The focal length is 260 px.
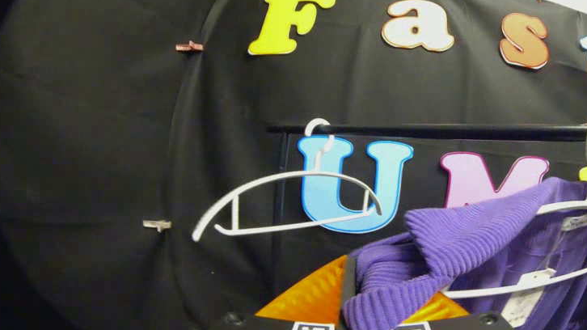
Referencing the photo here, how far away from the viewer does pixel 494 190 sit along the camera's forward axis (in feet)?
1.797

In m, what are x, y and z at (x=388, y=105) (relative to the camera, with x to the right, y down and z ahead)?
(0.260, -0.187, 0.661)

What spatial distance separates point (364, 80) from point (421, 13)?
0.341m

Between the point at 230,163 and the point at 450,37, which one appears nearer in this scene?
the point at 450,37

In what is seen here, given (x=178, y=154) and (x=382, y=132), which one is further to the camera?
(x=178, y=154)

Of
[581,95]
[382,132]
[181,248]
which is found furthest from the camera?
[181,248]

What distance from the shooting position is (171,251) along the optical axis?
0.876 m

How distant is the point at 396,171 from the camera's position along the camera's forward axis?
654mm

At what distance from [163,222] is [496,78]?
122.0 centimetres

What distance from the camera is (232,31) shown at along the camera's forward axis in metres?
0.869

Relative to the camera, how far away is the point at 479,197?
565 millimetres

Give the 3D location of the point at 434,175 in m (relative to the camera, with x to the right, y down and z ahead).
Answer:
(0.374, 0.041, 0.619)

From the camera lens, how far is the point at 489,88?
54.4 centimetres

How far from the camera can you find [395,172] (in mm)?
655

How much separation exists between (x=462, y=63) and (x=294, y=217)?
2.395ft

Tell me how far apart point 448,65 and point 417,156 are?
0.326 meters

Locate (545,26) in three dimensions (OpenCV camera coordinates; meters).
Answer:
(0.826, -0.531, 0.431)

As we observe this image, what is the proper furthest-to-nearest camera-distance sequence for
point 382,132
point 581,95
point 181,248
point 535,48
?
point 181,248 > point 535,48 > point 581,95 > point 382,132

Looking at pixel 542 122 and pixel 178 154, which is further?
pixel 178 154

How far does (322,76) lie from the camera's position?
0.729 metres

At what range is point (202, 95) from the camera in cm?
89.9

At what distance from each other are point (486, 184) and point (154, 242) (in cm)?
109.1

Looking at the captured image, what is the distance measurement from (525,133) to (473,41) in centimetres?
64.2
